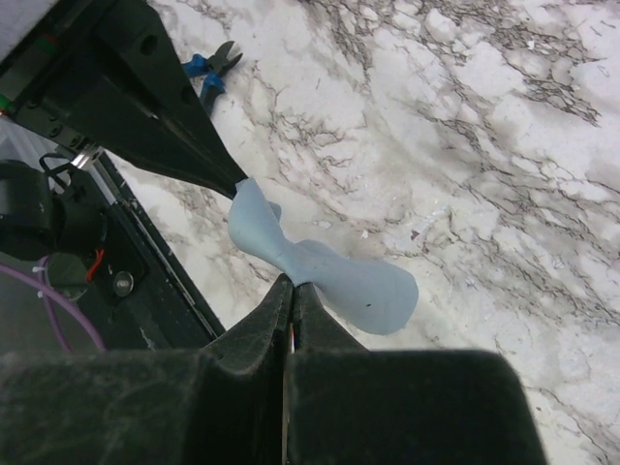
**What's the camera depth reading for point (76, 137)? (in cm)**
16 centimetres

**What's the camera depth reading for point (574, 157)? (in cm)**
31 centimetres

**What's the camera depth reading for point (559, 198)? (in cm)**
31 centimetres

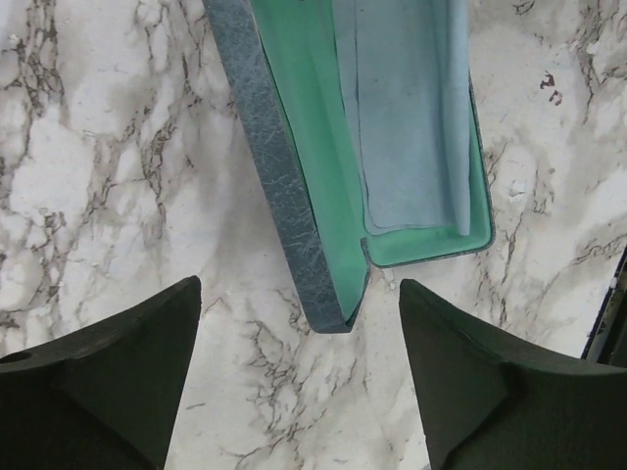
**What's the camera depth reading for point (441, 301)? (in cm)**
12 centimetres

**What's the camera depth reading for point (182, 411)? (in cm)**
25 centimetres

**What's the camera depth reading for point (527, 53)? (in cm)**
23 centimetres

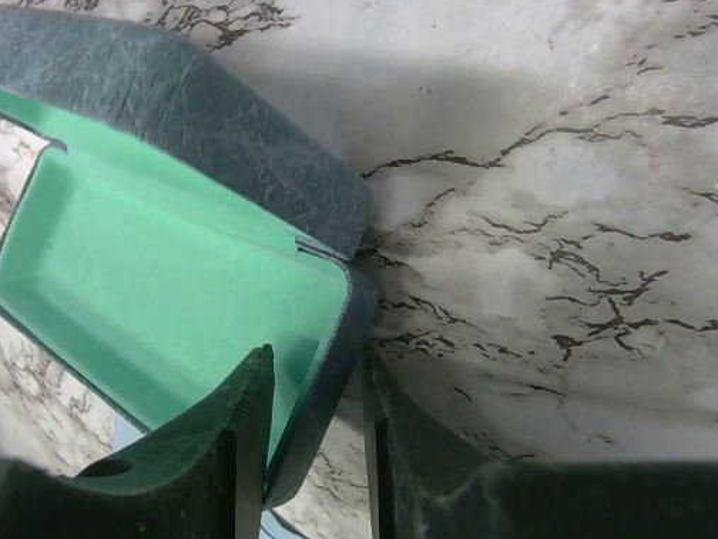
**What's the camera depth reading for point (227, 472)? (in cm)**
9 centimetres

**What's the camera depth reading for point (529, 124)? (in cm)**
12 centimetres

**What's the camera depth reading for point (362, 166)? (in cm)**
14 centimetres

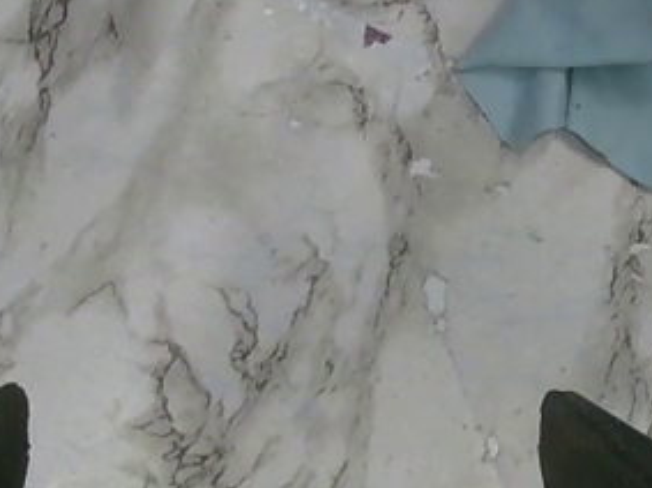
**What's the camera depth reading for point (648, 473)? (in cm)**
10 centimetres

**What's the camera depth reading for point (196, 54)? (in cm)**
30 centimetres

**What's the camera depth reading for point (549, 226)? (in cm)**
30 centimetres

